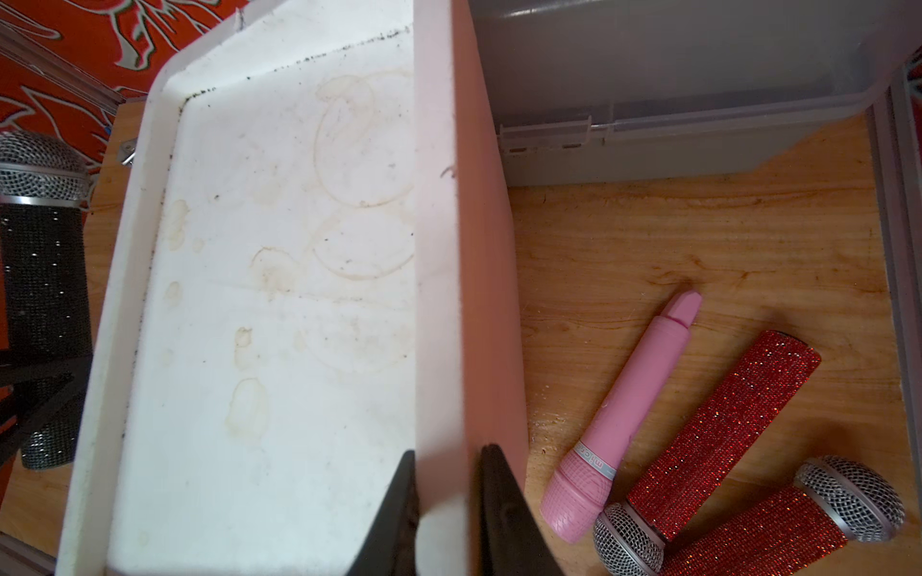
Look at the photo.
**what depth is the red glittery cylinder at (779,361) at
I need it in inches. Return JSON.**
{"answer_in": 10.3}

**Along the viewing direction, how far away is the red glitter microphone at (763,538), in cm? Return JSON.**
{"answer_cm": 24.8}

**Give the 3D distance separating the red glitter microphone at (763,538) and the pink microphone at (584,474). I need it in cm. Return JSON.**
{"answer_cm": 13.3}

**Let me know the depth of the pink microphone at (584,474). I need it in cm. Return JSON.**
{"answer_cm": 27.9}

